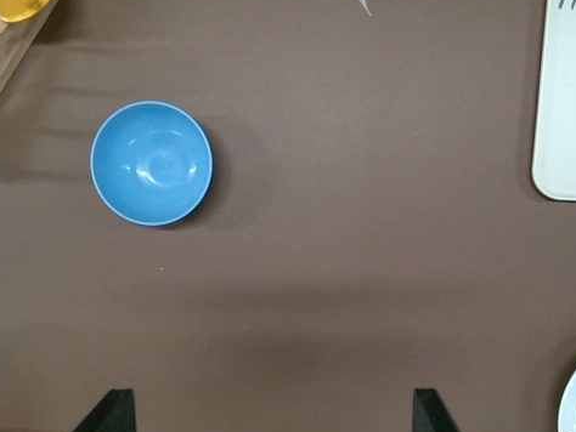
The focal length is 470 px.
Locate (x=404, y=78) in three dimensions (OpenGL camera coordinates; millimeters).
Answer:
(134, 159, -539)

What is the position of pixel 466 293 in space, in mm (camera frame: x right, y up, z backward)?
(210, -91, -546)

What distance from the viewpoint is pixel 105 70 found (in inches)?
22.20

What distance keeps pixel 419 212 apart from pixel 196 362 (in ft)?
1.06

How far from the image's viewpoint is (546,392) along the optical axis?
1.792 ft

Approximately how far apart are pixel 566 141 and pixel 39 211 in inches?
24.77

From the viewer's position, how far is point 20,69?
57.1cm

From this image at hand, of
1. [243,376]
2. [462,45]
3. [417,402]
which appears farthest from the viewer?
[243,376]

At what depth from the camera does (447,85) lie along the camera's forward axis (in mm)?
535

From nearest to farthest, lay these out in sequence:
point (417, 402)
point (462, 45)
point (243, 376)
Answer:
point (417, 402) → point (462, 45) → point (243, 376)

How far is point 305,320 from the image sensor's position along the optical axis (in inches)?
22.13

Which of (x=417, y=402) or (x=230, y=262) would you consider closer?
(x=417, y=402)

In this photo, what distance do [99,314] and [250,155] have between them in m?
0.27

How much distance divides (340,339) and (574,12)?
462 millimetres

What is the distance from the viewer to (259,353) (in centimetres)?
56.8

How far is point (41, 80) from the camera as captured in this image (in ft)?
1.87

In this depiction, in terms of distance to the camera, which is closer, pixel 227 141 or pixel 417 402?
pixel 417 402

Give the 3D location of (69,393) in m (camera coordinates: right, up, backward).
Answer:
(-0.271, -0.222, -0.589)

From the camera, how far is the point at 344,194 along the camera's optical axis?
1.807ft

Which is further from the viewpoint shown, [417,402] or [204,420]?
[204,420]

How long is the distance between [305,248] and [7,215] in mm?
365

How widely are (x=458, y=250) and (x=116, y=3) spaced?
49.6cm

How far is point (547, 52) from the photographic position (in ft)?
1.72
